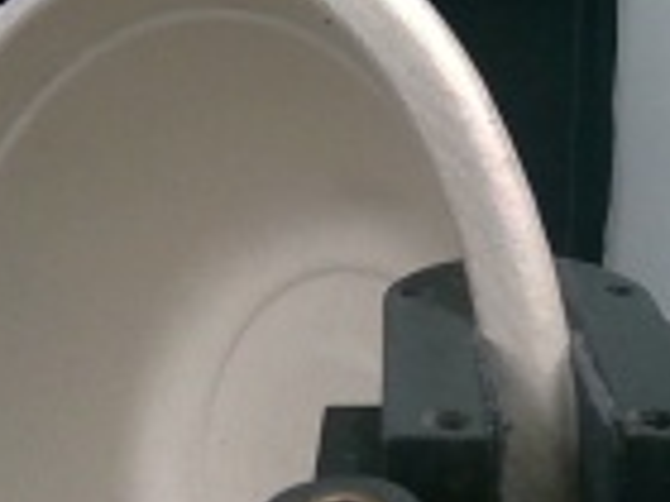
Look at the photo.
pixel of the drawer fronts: Not in view
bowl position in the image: (179,365)
